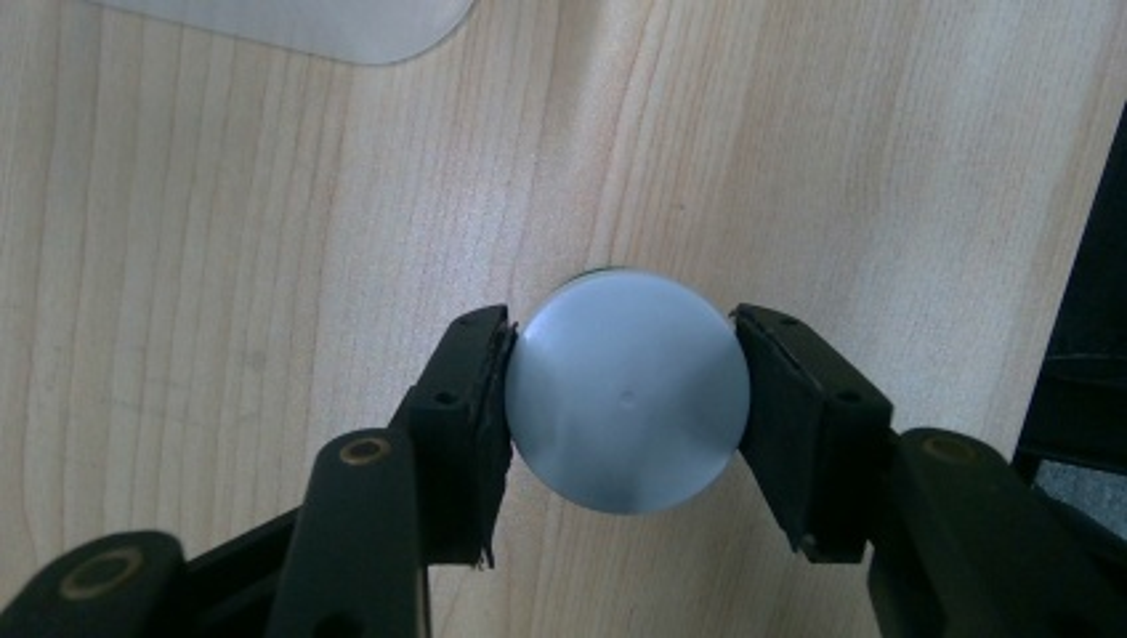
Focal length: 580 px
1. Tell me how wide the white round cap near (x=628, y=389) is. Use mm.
about 38 mm
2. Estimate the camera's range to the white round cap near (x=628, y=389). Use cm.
about 9.0 cm
